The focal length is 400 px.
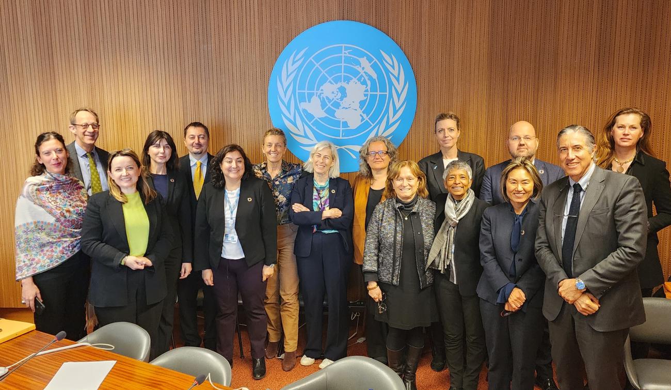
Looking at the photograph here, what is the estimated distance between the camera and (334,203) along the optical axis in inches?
122

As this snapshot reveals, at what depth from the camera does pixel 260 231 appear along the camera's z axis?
9.95 ft

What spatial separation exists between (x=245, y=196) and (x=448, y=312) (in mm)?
1645

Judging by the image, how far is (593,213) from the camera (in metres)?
2.08

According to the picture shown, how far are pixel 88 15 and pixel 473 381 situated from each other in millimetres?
4738

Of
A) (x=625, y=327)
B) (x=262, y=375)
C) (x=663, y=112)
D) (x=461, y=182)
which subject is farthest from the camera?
(x=663, y=112)

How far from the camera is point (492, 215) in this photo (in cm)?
247

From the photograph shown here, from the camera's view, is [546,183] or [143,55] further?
[143,55]

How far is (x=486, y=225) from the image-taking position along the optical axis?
8.15 ft

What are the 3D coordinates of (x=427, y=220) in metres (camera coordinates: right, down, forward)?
(0.62, 0.17, 2.72)

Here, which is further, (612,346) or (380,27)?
(380,27)

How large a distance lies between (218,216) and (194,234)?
0.31m

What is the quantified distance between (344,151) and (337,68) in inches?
31.5

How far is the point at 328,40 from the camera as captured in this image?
153 inches

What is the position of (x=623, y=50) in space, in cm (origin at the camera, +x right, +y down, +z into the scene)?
(263, -132, 367)

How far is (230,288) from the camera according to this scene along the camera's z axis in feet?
10.0

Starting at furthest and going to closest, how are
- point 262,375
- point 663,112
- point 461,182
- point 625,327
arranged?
point 663,112 → point 262,375 → point 461,182 → point 625,327

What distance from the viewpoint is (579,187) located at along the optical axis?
218 centimetres

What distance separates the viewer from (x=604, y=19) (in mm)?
3650

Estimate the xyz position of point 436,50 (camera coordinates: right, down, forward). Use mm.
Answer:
(962, -1378, 3836)

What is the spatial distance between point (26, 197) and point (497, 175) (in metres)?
3.28

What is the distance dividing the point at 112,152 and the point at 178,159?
0.60 metres

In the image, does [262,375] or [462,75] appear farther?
[462,75]
